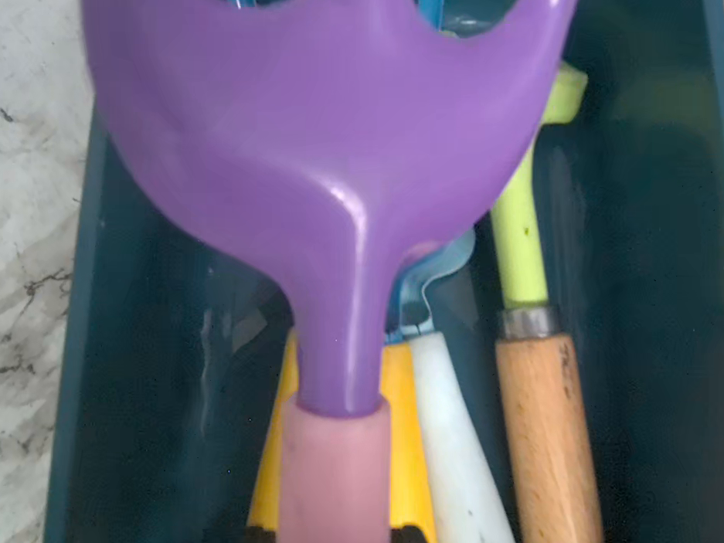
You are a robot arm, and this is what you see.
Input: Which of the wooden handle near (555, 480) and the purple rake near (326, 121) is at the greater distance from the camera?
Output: the wooden handle
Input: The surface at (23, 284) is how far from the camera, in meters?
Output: 0.184 m
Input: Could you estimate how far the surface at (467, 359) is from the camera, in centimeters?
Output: 17.4 cm
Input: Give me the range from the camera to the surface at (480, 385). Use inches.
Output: 6.8 in
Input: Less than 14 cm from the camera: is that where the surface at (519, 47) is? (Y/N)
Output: Y
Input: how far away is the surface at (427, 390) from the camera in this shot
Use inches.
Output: 6.1 in
